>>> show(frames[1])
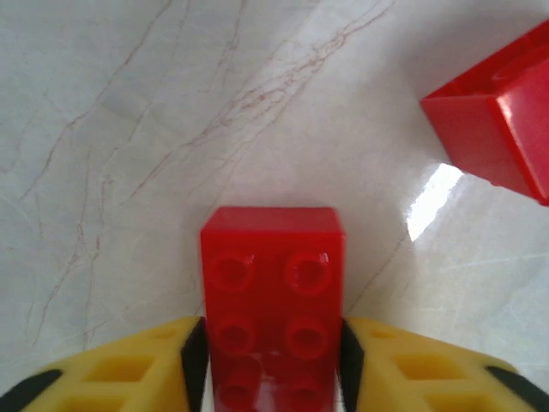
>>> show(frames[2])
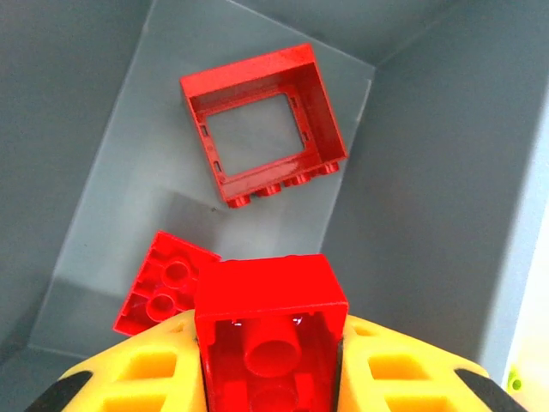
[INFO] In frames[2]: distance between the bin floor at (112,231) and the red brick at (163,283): 4 centimetres.
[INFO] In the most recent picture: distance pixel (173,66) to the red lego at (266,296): 15 centimetres.
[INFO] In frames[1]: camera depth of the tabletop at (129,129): 9 centimetres.
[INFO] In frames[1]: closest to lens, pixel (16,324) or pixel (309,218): Pixel (309,218).
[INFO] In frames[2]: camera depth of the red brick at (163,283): 15 centimetres.
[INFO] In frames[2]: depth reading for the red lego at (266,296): 7 centimetres.
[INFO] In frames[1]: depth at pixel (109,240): 10 centimetres.
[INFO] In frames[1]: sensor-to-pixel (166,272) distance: 10 centimetres.
